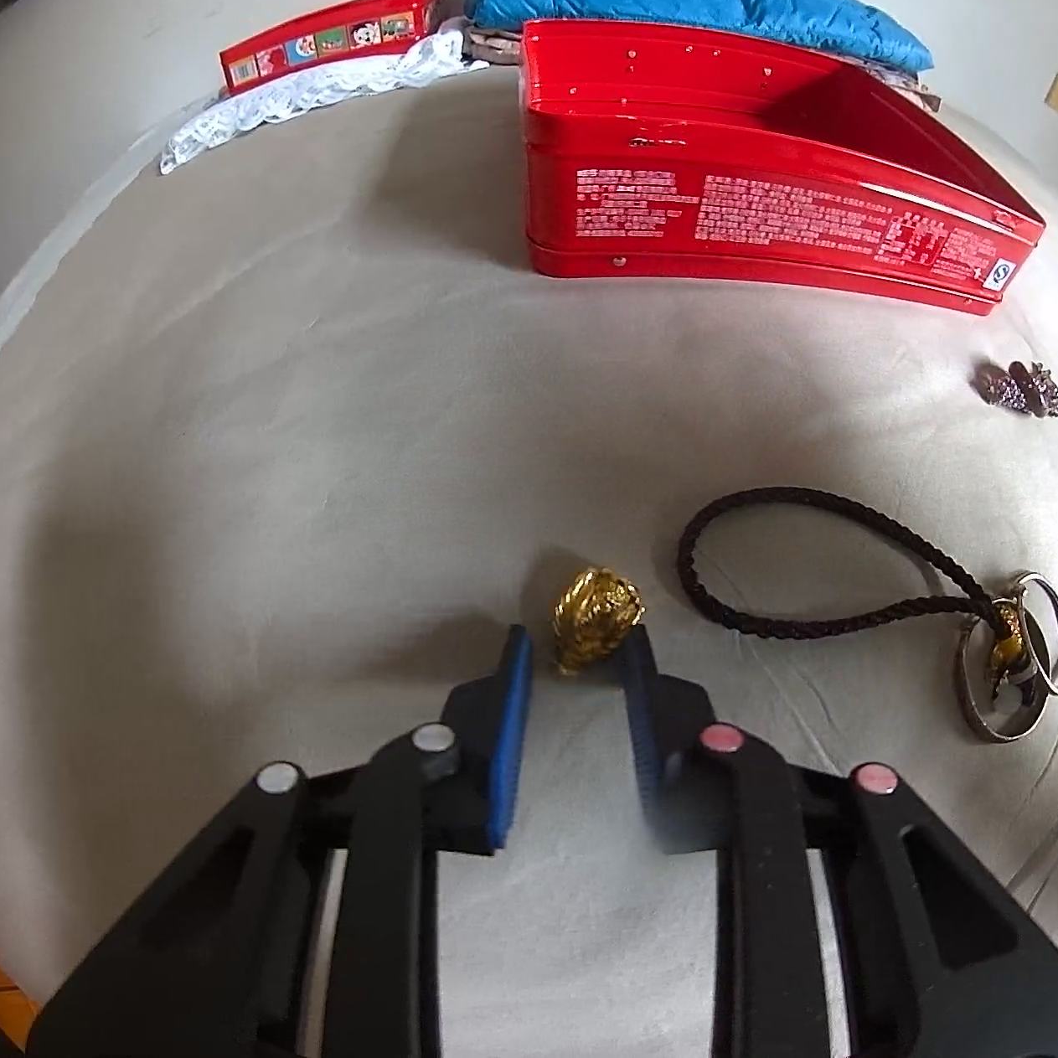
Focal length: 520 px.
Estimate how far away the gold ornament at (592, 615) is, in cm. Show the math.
True size ≈ 2.6 cm
Edges: (556, 657), (625, 578)
Apparent size = √((625 - 556)² + (657 - 578)²) = 105 px
Distance from the camera = focal length · true size / apparent size = 520 · 2.6 / 105 = 12.9 cm
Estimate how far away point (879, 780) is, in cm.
6.3
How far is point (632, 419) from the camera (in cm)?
15.3
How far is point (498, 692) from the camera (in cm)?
9.1
